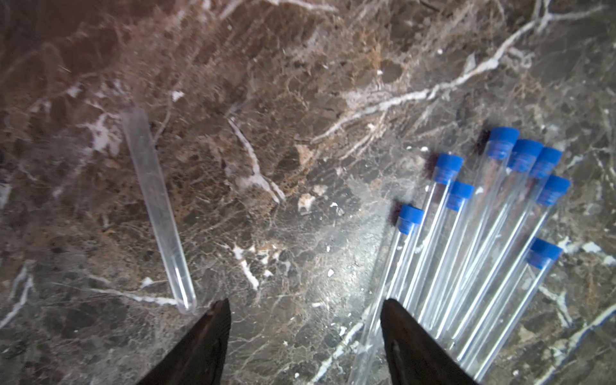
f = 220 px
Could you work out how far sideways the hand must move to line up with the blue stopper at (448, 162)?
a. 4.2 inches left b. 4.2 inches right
b
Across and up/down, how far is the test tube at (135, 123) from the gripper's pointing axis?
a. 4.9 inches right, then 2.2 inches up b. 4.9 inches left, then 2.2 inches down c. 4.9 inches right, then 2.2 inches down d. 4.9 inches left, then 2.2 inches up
d
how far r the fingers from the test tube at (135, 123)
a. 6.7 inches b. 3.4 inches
a
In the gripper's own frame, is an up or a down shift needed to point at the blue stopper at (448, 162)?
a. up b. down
a
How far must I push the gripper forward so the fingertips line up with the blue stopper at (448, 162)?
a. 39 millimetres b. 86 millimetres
b
